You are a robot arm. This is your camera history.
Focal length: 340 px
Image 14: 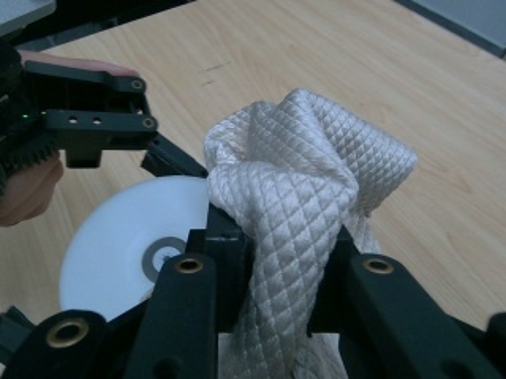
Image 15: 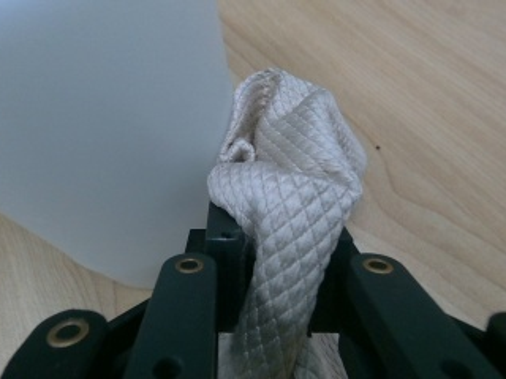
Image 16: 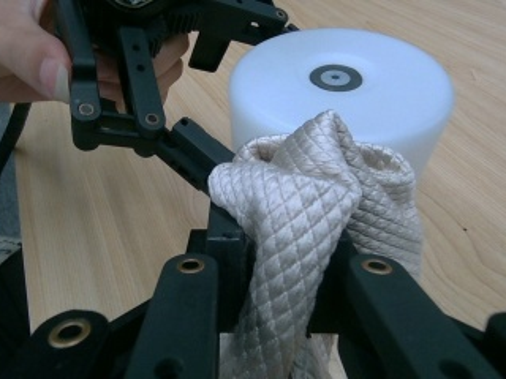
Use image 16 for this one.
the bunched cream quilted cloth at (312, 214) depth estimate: 0.074 m
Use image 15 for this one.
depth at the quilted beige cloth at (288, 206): 0.075 m
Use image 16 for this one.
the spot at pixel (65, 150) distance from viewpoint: 0.294 m
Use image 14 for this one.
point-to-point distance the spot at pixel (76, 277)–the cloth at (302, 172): 0.094 m
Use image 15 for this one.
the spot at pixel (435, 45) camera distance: 0.195 m
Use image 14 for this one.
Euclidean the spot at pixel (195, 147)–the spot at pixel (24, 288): 0.177 m
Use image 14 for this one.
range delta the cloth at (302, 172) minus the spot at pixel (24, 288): -0.159 m
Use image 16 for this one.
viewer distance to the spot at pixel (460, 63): 0.358 m
